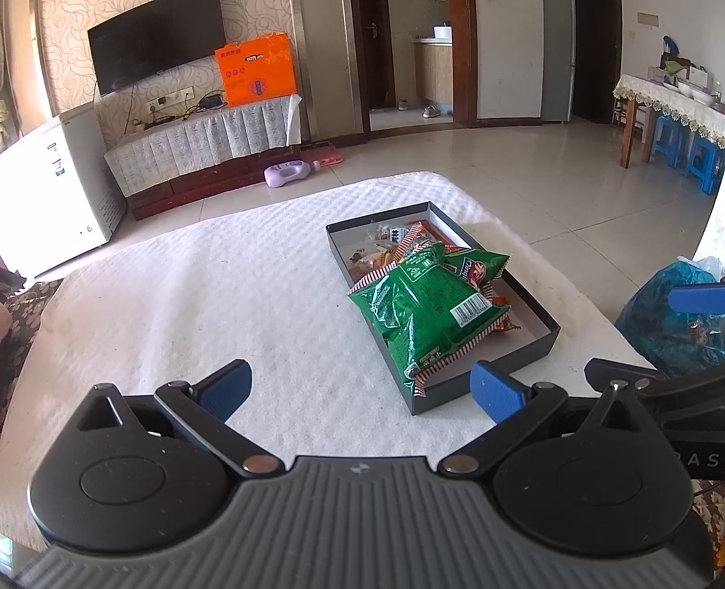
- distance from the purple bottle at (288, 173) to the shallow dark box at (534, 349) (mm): 1756
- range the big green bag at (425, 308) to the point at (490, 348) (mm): 116
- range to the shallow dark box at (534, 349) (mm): 297
